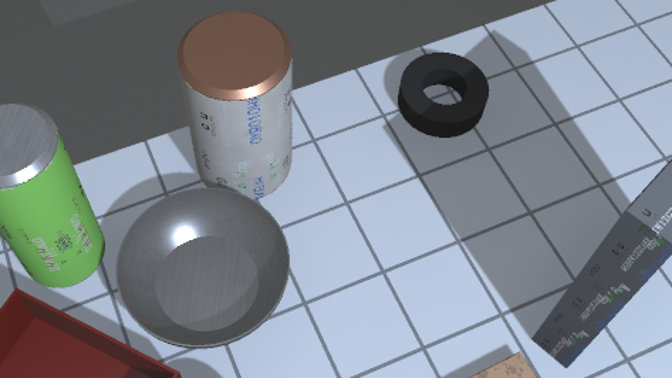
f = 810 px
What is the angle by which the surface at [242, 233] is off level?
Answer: Approx. 43°
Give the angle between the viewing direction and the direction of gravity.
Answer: Approx. 30°
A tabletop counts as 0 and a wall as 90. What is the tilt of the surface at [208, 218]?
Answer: Approx. 47°
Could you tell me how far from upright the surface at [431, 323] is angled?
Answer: Approx. 90°
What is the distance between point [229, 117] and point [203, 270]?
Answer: Approx. 11.0 centimeters
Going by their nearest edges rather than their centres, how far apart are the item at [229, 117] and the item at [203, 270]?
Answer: Approx. 1.1 centimeters
